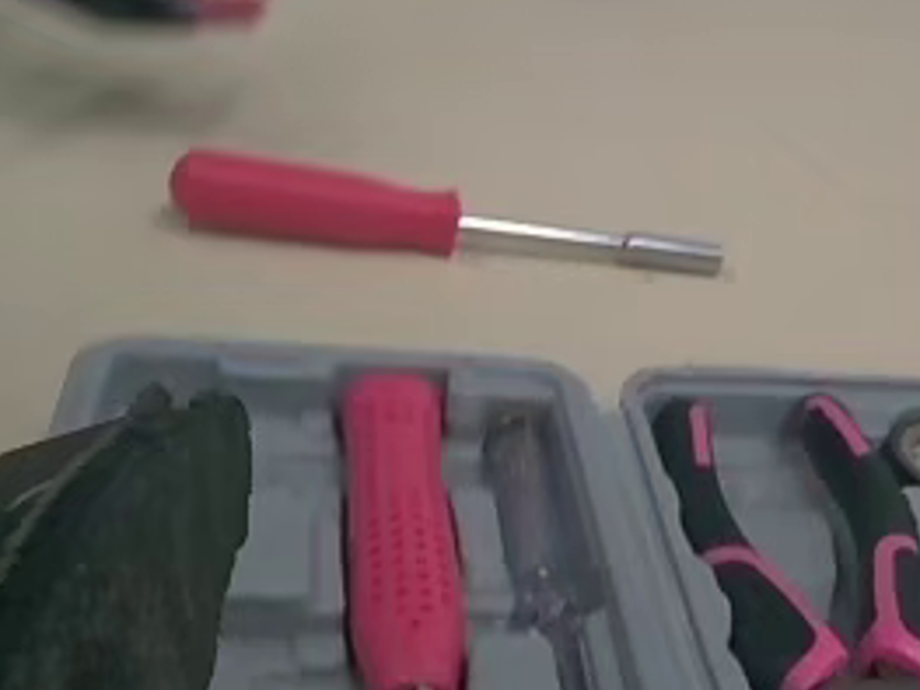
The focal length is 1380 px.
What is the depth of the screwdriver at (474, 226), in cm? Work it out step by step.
True size ≈ 17.3 cm
Endpoints: (174, 184), (721, 262)
Size in pixels = √((721 − 174)² + (262 − 184)²) = 553 px
Distance = focal length × true size ÷ size in pixels = 1380 × 17.3 ÷ 553 = 43.2 cm
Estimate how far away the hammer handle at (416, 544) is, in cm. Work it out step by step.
True size ≈ 2.2 cm
Endpoints: (348, 547), (457, 543)
Size in pixels = √((457 − 348)² + (547 − 543)²) = 109 px
Distance = focal length × true size ÷ size in pixels = 1380 × 2.2 ÷ 109 = 27.9 cm
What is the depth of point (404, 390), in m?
0.324
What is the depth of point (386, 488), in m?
0.289
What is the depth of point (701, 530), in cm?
30.8
